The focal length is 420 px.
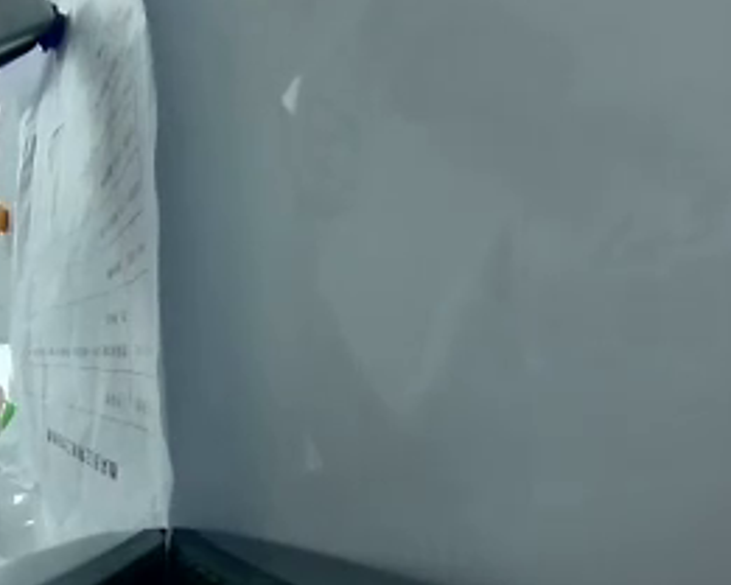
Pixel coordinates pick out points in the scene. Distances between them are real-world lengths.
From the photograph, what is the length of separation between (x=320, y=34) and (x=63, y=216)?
0.132 metres

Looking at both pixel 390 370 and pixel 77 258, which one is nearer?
pixel 390 370

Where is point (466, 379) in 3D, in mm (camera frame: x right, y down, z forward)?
(14, 12, 62)

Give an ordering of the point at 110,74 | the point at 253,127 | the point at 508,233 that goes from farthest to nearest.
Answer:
1. the point at 110,74
2. the point at 253,127
3. the point at 508,233

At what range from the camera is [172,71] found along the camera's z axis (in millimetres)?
111

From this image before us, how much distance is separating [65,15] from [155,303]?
0.175 metres

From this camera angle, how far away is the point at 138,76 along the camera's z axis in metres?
0.119

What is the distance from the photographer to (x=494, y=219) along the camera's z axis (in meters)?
0.060

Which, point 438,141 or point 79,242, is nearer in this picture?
point 438,141

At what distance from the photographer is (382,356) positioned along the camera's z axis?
7.0cm

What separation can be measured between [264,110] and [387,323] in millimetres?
51

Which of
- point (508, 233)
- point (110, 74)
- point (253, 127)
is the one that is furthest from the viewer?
point (110, 74)

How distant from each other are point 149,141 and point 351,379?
0.099 meters

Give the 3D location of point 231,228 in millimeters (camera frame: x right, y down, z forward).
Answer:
(-33, -17, 105)

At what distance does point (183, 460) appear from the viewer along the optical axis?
109 mm

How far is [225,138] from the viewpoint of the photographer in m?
0.091

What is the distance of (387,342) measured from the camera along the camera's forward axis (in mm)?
69

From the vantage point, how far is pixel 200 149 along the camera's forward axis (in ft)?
0.320

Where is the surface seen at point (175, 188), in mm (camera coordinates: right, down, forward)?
(-53, -31, 113)

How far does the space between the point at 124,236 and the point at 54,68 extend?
131 millimetres

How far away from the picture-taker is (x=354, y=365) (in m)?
0.073

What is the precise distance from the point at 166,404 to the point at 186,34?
4.23 inches

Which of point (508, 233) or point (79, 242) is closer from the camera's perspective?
point (508, 233)
